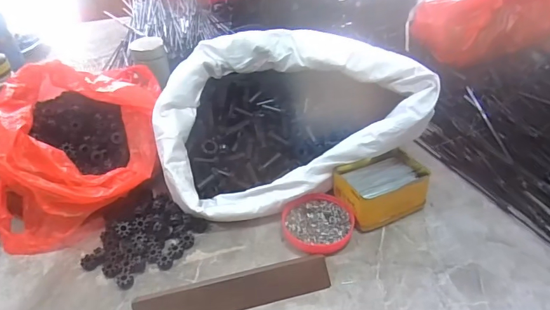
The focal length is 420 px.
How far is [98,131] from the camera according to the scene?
0.676 metres

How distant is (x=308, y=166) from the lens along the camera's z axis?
558mm

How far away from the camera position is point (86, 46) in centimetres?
108.1

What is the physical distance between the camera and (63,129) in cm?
65.6

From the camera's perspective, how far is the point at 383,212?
54.3cm

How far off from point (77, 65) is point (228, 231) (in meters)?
0.679

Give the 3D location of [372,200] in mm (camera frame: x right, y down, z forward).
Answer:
(125, 58, 533)

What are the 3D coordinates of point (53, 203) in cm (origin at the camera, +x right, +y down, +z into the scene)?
(-27.8, 6.1, 52.0)

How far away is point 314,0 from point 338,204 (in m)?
0.594

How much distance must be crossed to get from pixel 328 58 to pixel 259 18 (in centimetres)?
45.1

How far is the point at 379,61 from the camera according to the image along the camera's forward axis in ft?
1.916

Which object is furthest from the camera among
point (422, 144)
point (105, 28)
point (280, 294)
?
point (105, 28)

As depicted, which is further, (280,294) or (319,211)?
(319,211)

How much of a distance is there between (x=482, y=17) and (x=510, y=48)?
0.273 ft

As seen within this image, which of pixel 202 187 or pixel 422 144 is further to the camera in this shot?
pixel 422 144

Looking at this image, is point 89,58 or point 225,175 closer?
point 225,175

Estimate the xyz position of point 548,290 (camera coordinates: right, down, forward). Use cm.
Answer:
(30.6, 15.2, 46.6)

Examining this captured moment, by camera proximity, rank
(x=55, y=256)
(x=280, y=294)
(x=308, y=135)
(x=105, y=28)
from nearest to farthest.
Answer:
(x=280, y=294), (x=55, y=256), (x=308, y=135), (x=105, y=28)

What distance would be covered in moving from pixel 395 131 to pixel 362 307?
226 mm

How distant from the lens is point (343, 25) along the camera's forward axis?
0.955 m

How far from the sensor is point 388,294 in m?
0.472

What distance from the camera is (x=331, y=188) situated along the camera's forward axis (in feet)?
1.914

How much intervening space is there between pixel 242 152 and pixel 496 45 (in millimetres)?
518
